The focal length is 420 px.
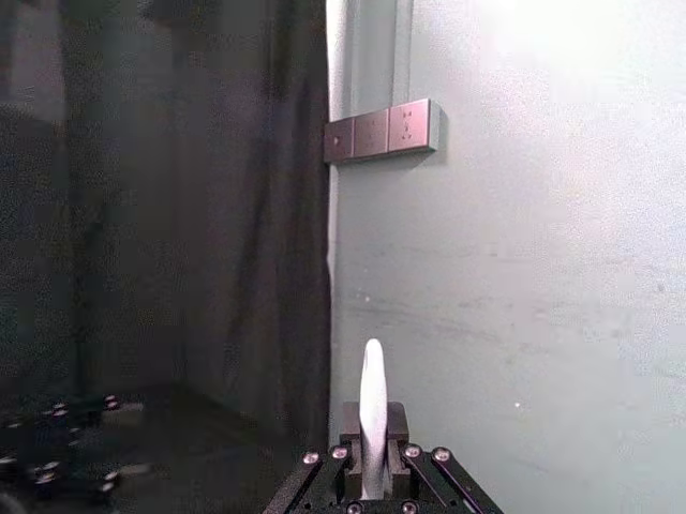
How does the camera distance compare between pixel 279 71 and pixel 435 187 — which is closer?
pixel 435 187

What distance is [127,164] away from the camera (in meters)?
0.773

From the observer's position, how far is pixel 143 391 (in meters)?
0.801

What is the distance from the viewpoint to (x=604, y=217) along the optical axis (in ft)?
2.014

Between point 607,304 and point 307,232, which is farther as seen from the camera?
point 307,232

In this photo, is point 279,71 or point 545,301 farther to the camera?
point 279,71

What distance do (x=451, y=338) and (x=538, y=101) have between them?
42.8 centimetres

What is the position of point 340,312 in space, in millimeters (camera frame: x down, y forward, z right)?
(123, 958, -4)

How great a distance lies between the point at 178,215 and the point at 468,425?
674 mm

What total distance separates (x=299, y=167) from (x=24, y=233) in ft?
1.702

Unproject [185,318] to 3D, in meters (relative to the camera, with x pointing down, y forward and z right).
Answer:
(0.124, 0.860, -0.319)

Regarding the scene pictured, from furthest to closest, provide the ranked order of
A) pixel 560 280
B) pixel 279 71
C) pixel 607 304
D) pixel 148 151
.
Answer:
pixel 279 71 → pixel 148 151 → pixel 560 280 → pixel 607 304

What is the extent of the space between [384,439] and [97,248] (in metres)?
0.773

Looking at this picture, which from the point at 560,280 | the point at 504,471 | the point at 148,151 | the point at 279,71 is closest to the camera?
the point at 560,280

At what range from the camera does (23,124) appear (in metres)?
0.675

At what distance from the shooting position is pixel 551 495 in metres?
0.658

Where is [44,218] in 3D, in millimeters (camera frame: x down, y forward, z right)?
(-66, 705, -502)

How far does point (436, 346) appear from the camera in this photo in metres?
0.792

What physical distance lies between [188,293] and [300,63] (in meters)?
0.550

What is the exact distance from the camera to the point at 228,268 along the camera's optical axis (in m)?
0.889

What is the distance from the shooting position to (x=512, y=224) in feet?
2.300

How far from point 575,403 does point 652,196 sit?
0.321 metres

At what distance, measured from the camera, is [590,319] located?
0.626 meters
